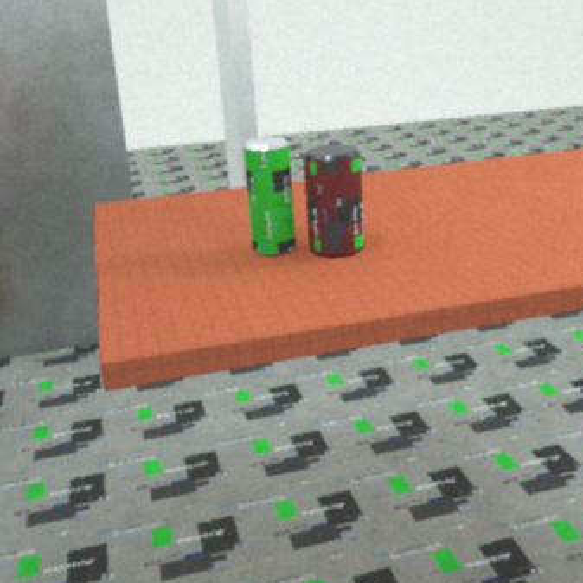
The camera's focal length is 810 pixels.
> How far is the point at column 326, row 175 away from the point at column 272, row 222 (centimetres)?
approximately 8.7 cm
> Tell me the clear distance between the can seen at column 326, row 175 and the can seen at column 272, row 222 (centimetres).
approximately 1.7 cm
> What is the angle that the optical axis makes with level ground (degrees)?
approximately 22°
